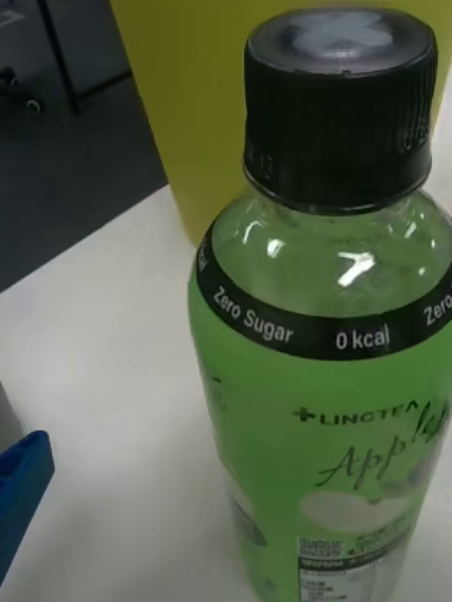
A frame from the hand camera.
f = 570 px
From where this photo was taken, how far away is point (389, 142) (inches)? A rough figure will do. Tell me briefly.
It's about 3 inches away.
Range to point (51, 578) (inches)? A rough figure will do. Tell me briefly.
It's about 9 inches away.
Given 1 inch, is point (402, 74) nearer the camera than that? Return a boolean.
False
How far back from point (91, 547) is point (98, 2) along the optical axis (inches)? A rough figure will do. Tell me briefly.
Roughly 99 inches farther from the camera.
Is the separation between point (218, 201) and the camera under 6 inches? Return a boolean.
False
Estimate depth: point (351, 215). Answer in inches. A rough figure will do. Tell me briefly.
4 inches from the camera.
